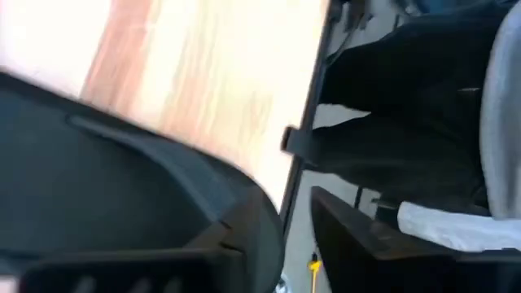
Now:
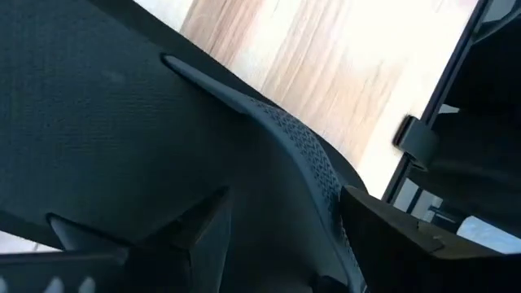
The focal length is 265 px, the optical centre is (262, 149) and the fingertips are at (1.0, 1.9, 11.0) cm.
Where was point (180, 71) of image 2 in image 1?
[81, 127]
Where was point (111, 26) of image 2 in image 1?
[25, 105]
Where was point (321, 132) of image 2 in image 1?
[217, 152]
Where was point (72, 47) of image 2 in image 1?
out of view
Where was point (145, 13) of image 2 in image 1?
[49, 94]
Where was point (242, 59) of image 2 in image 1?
[137, 107]
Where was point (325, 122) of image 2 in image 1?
[218, 144]
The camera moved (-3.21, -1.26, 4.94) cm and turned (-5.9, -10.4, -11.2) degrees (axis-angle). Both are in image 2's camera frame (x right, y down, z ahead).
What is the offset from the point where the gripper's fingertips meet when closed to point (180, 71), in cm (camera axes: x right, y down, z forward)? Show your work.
Match in image 1: (81, 127)
Lens distortion: small, but the shift is too small to rely on once the turn is undone
Estimated depth: about 10.4 cm
Right of the camera = (x - centre x) * depth / focal length = (180 - 262) * 10.4 / 265 = -3.2 cm
Down from the camera = (y - centre y) * depth / focal length = (71 - 149) * 10.4 / 265 = -3.1 cm
Offset = (right, down, depth) - fingertips = (-3.2, -3.1, 10.4) - (1.0, 1.9, 11.0) = (-4.2, -5.0, -0.6) cm
Between the fingers? no
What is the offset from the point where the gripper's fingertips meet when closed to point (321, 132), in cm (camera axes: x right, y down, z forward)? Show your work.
Match in image 1: (217, 152)
Lens distortion: small
Corrected for the turn = (217, 152) rotated by (5.9, 10.4, 11.2) degrees = (268, 121)
Shift in x = 268 - 321 = -53 px
Pixels from centre = 268 - 262 = 6 px
Depth = (focal length * move right - pixels from centre * move ahead) / shift = (265 * (-3.21) - 6 * 4.94) / (-53) = (-850.65 - 29.64) / (-53) = -880.29 / (-53) = 16.6 cm
Right of the camera = (x - centre x) * depth / focal length = (321 - 262) * 16.6 / 265 = 3.7 cm
Down from the camera = (y - centre y) * depth / focal length = (132 - 149) * 16.6 / 265 = -1.1 cm
Offset = (right, down, depth) - fingertips = (3.7, -1.1, 16.6) - (1.0, 1.9, 11.0) = (2.7, -3.0, 5.6) cm
Between the fingers? no
